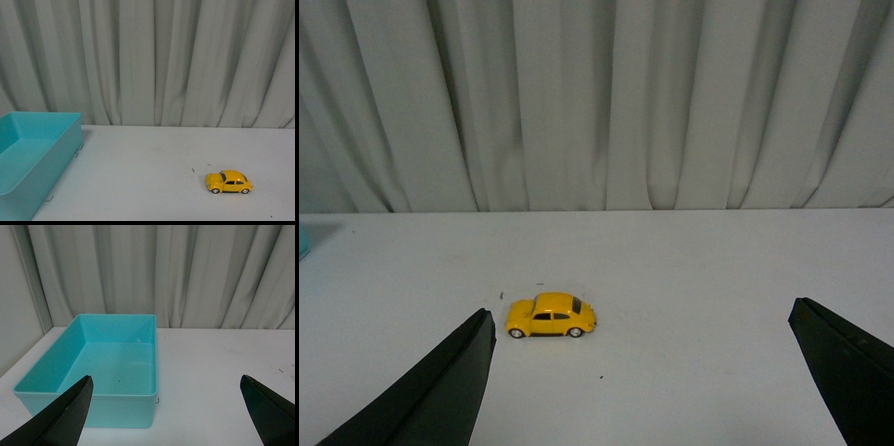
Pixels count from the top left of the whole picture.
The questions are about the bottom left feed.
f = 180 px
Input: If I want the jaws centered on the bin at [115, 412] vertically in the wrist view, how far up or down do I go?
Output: 19.8 cm down
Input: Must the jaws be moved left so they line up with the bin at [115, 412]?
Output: yes
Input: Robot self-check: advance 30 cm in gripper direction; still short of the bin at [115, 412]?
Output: no
